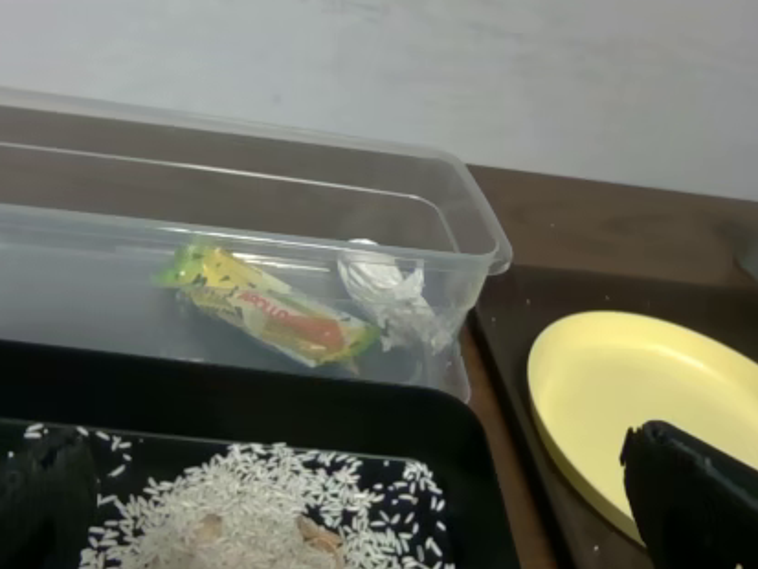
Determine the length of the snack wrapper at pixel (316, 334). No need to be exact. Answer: About 10 centimeters
